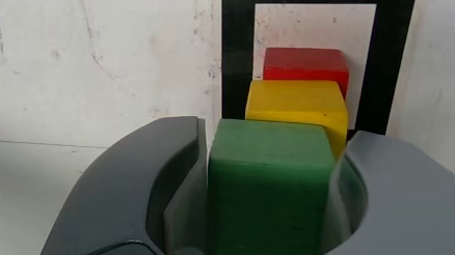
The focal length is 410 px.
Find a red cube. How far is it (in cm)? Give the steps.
Position in the image: (286, 63)
Edges: (264, 56), (348, 75)
Size in pixels = √((348 − 264)² + (75 − 56)²) = 86 px
Physical size ≈ 4.3 cm
Depth = focal length × physical size ÷ size in pixels = 410 × 4.3 ÷ 86 = 20.5 cm
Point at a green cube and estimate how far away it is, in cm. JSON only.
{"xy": [270, 167], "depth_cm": 11.8}
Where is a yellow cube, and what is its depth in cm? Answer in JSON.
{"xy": [302, 102], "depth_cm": 16.4}
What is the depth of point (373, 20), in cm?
20.6
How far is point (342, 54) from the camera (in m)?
0.210
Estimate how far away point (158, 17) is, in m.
0.224
